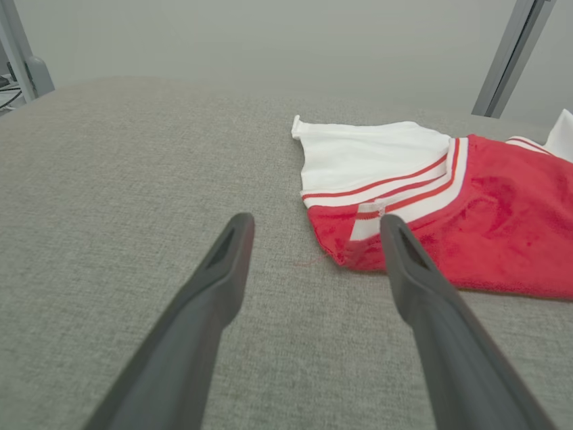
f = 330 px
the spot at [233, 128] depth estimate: 0.295 meters
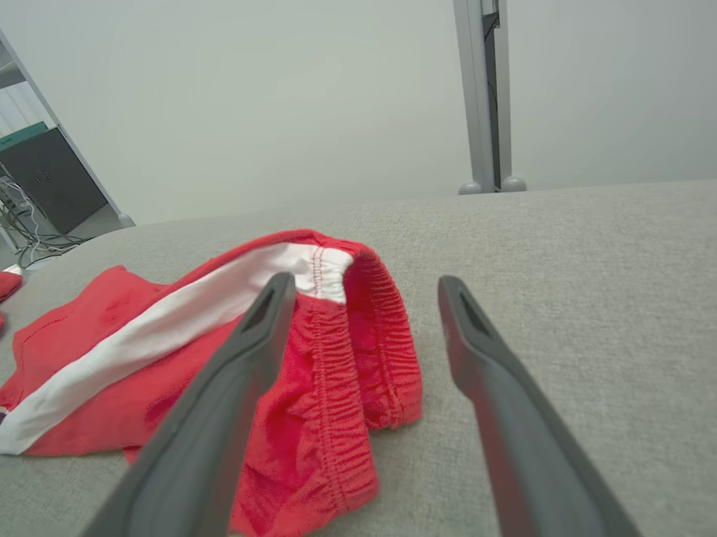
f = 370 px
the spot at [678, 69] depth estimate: 0.433 meters
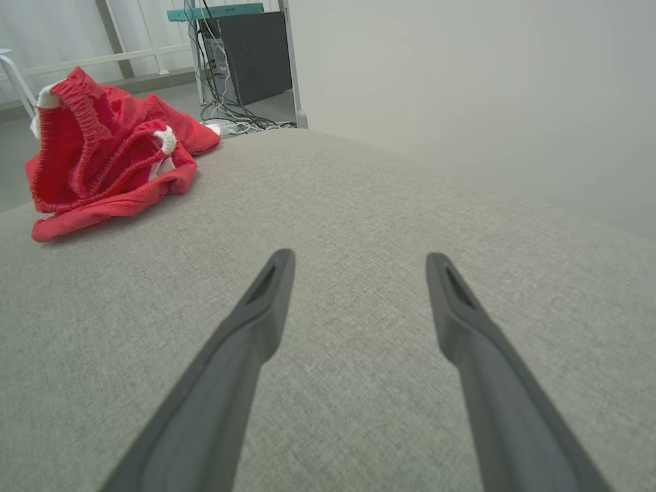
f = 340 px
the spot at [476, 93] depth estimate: 0.561 meters
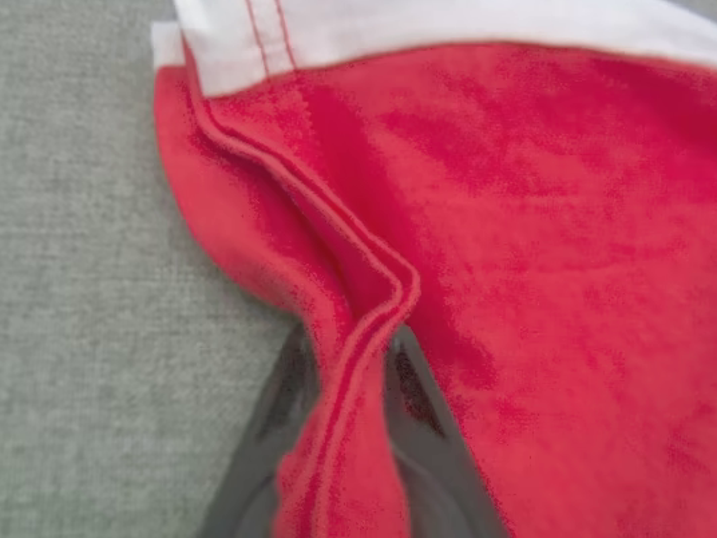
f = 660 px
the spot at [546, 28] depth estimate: 0.115 meters
